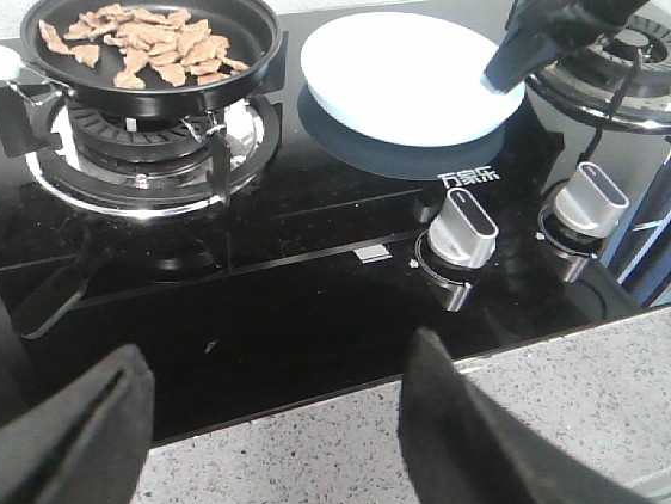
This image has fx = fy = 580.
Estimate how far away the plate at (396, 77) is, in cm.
47.1
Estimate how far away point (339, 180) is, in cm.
42.5
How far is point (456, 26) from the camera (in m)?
0.539
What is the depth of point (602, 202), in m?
0.378
